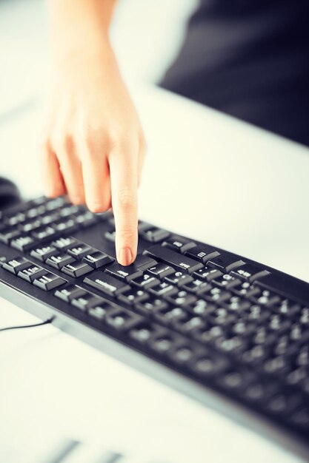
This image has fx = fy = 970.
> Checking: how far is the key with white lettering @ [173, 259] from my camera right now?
Maybe 0.550 m.
